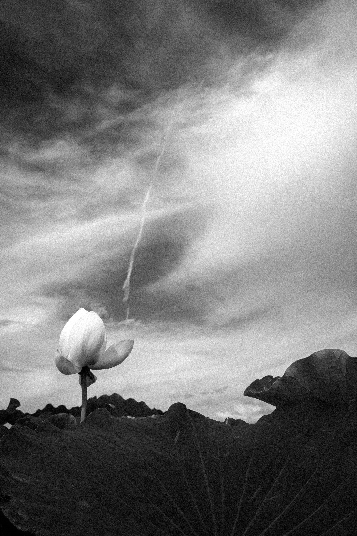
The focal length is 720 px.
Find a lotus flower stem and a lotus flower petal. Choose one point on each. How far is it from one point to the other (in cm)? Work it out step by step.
Lotus flower stem: pixel (83, 394), depth ≈ 148.6 cm
Lotus flower petal: pixel (86, 339), depth ≈ 148.2 cm
Gap in the image plane ≈ 11.5 cm
Depth gap = 148.6 − 148.2 = 0.4 cm
Total distance = √(gap in the image plane² + depth gap²) = √(11.5² + 0.4²) = 11.5 cm
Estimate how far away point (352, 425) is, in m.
1.015
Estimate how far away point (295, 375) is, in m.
1.165
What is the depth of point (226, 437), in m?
1.071
